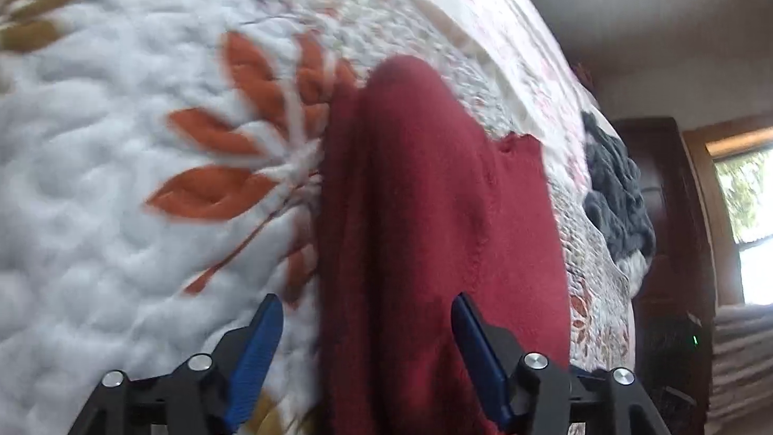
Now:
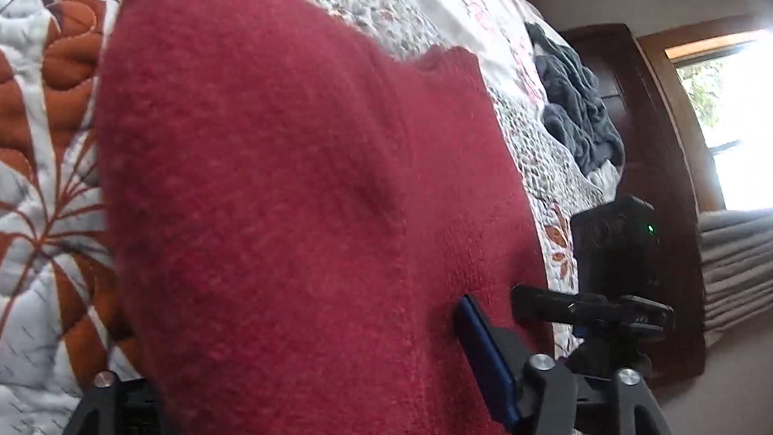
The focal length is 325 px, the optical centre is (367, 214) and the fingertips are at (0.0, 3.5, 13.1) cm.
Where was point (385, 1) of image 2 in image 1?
[479, 90]
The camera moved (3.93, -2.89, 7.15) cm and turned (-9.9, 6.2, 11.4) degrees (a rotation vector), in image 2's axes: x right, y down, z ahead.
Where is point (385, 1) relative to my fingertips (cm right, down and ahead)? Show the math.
Match in image 1: (479, 90)
Lens distortion: too large to triangulate
Depth by eye ≈ 23.8 cm
Right of the camera ≈ 1.6 cm
Down from the camera ≈ -18.5 cm
Offset = (right, down, depth) − fingertips = (1.6, -18.5, 23.8) − (0.0, 3.5, 13.1) = (1.6, -22.0, 10.7) cm
Is that point where the fingertips would close? no
